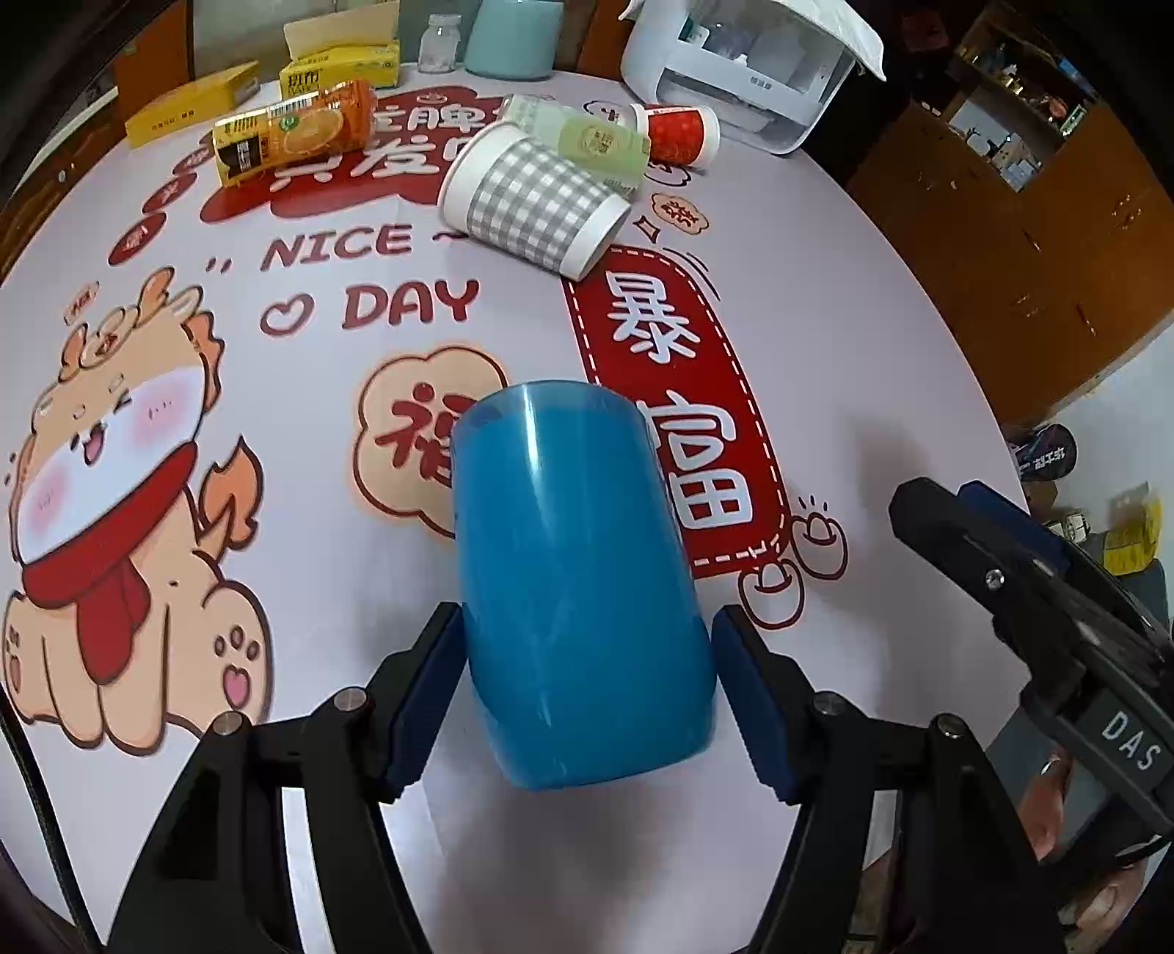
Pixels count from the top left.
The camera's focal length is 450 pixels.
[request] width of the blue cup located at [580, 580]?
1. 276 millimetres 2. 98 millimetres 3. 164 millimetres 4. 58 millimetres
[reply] 4. 58 millimetres
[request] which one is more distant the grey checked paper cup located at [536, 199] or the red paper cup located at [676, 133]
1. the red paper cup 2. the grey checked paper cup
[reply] 1. the red paper cup
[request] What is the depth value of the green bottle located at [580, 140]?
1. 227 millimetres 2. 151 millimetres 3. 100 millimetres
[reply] 1. 227 millimetres
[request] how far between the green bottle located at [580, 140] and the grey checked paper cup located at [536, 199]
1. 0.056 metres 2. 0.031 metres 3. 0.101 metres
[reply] 3. 0.101 metres
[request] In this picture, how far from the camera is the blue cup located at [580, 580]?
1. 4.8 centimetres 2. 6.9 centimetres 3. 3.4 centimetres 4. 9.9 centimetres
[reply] 4. 9.9 centimetres
